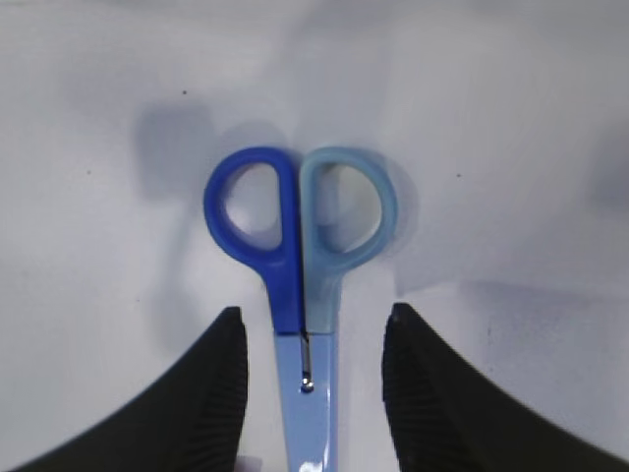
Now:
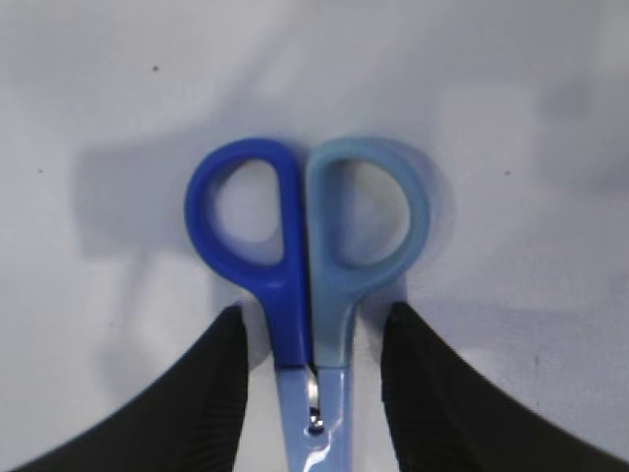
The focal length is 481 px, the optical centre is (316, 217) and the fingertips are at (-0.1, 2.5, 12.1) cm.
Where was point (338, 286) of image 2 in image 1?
[326, 267]
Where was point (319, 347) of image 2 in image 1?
[310, 317]
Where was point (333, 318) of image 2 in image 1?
[322, 293]
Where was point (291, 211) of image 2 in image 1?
[288, 205]
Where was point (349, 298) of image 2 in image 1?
[335, 276]
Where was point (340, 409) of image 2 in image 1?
[327, 370]
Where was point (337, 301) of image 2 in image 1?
[325, 279]
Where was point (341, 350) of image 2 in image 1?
[328, 319]
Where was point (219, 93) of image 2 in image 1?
[232, 111]
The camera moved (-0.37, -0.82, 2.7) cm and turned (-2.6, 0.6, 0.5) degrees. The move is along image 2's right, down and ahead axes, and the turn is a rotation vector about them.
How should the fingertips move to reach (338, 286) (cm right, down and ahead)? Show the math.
Match in image 1: (326, 267)
Lens distortion: small
Corrected for the turn = (326, 267) rotated by (2.6, -0.6, -0.5) degrees = (321, 245)
Parallax in y = 245 - 286 = -41 px
Pixels from centre = 245 - 217 = 28 px
Depth = (focal length * move down - pixels from centre * move ahead) / parallax = (481 * (-0.82) - 28 * 2.7) / (-41) = (-394.42 - 75.6) / (-41) = -470.02 / (-41) = 11.5 cm
Right of the camera = (x - centre x) * depth / focal length = (338 - 316) * 11.5 / 481 = 0.5 cm
Down from the camera = (y - centre y) * depth / focal length = (286 - 217) * 11.5 / 481 = 1.6 cm
From the fingertips = (right, down, depth) - fingertips = (0.5, 1.6, 11.5) - (-0.1, 2.5, 12.1) = (0.6, -0.9, -0.6) cm
Would closing now pinch that exact spot? maybe
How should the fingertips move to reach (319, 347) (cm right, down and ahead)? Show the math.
Match in image 1: (310, 317)
Lens distortion: small
Corrected for the turn = (310, 317) rotated by (2.6, -0.6, -0.5) degrees = (306, 295)
Parallax in y = 295 - 347 = -52 px
Pixels from centre = 295 - 217 = 78 px
Depth = (focal length * move down - pixels from centre * move ahead) / parallax = (481 * (-0.82) - 78 * 2.7) / (-52) = (-394.42 - 210.6) / (-52) = -605.02 / (-52) = 11.6 cm
Right of the camera = (x - centre x) * depth / focal length = (319 - 316) * 11.6 / 481 = 0.1 cm
Down from the camera = (y - centre y) * depth / focal length = (347 - 217) * 11.6 / 481 = 3.1 cm
From the fingertips = (right, down, depth) - fingertips = (0.1, 3.1, 11.6) - (-0.1, 2.5, 12.1) = (0.2, 0.6, -0.5) cm
Would closing now pinch that exact spot? yes
